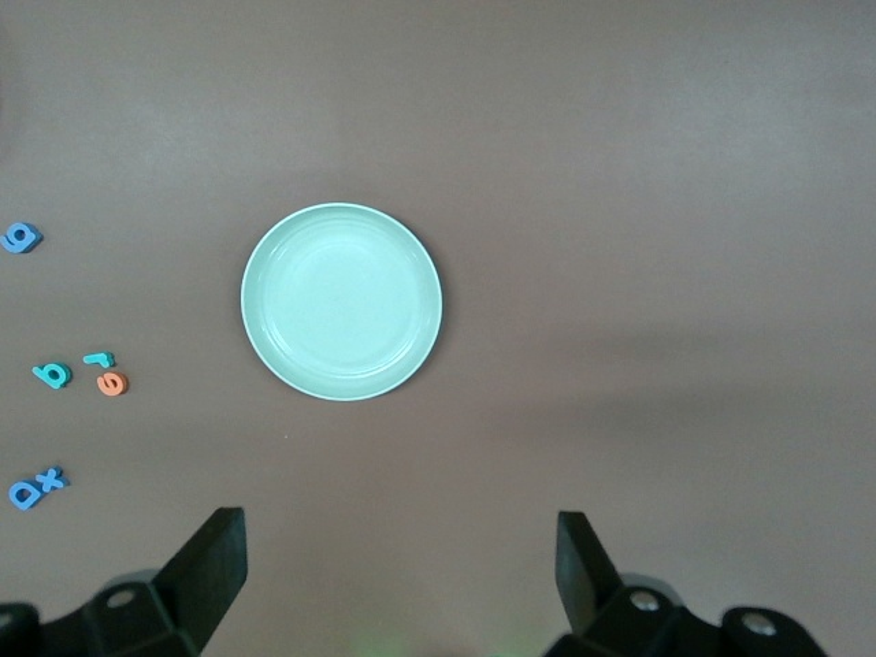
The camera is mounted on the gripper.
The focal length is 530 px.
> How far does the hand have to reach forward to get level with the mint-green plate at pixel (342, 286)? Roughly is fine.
39 cm.
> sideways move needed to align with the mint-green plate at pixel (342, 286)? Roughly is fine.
9 cm to the left.
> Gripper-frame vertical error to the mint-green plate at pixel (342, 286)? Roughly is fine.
6 cm up.
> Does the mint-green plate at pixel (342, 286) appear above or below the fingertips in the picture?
Above.
